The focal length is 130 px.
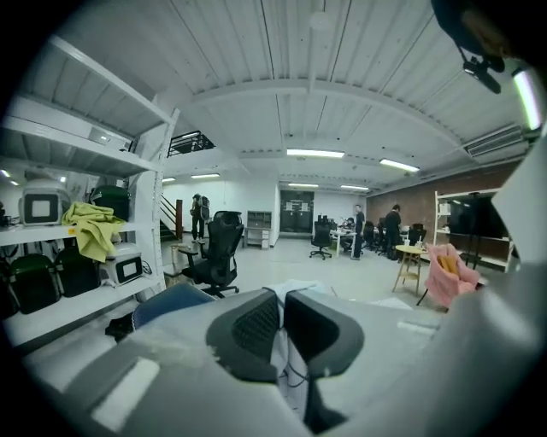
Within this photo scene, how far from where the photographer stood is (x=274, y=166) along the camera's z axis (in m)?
3.965

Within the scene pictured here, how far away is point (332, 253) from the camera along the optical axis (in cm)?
372.0

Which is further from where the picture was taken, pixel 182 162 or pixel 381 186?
pixel 381 186

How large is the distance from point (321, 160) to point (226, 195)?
3223 mm

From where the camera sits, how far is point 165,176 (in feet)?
13.002

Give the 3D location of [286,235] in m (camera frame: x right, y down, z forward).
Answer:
(0.353, 0.610, 5.266)

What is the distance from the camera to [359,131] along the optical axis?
1.876 meters

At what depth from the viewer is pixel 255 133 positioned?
2.310 m

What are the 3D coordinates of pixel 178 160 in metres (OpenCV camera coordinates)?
(-3.230, -1.933, 3.313)

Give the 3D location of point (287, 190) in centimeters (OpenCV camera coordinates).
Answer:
(37.2, -118.1, 499.3)

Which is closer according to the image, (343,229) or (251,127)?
(251,127)

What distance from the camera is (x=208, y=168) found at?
160.67 inches

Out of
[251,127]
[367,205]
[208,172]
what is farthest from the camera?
[367,205]

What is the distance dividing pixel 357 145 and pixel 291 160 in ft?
5.814

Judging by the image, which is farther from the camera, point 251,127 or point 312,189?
point 312,189

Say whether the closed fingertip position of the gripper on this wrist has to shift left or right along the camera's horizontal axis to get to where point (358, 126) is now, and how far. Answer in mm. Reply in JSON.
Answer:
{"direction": "right", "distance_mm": 1427}

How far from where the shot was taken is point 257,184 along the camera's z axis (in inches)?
165.65

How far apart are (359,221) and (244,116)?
11.739 feet

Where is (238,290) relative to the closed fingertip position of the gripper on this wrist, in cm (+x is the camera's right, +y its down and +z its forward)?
(-55.3, 90.2, 146.4)

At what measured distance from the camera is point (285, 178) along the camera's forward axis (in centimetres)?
470.6

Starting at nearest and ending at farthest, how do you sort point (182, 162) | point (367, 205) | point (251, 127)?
point (251, 127) < point (182, 162) < point (367, 205)

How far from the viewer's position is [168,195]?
13.792ft

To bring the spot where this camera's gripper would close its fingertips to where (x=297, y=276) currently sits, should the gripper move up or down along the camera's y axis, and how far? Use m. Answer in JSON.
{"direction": "down", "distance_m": 0.979}

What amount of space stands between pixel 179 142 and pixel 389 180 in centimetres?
791.7

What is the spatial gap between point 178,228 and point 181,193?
1707mm

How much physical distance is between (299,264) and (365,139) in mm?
3075

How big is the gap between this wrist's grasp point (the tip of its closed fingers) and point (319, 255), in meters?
3.751
